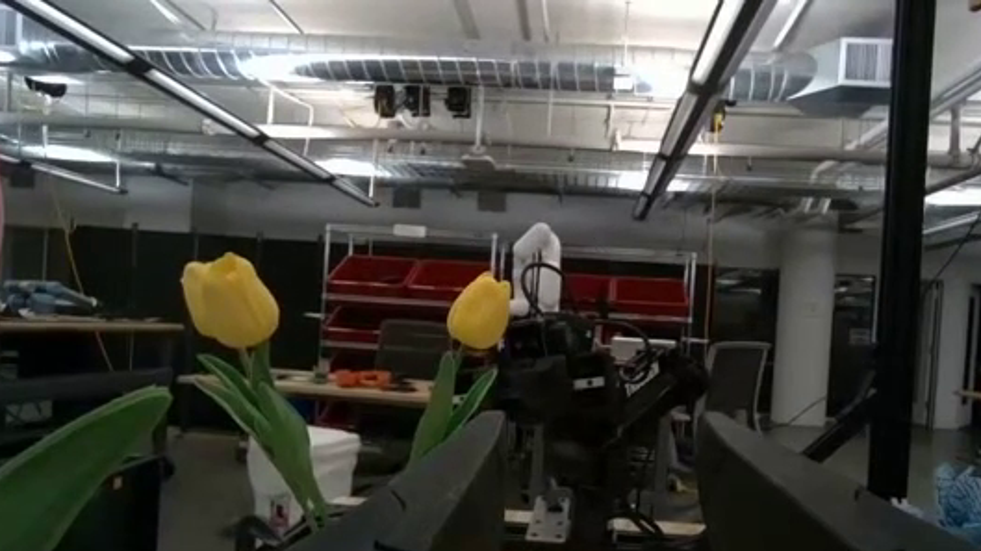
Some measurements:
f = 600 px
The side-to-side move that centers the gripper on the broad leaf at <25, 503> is 106 millimeters left.
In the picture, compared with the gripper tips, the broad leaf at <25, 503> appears lower.
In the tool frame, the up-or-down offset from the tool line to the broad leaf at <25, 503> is 10 millimeters down.
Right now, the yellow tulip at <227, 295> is 332 millimeters from the gripper tips.
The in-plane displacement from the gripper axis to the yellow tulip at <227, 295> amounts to 210 millimeters left and 44 millimeters down.
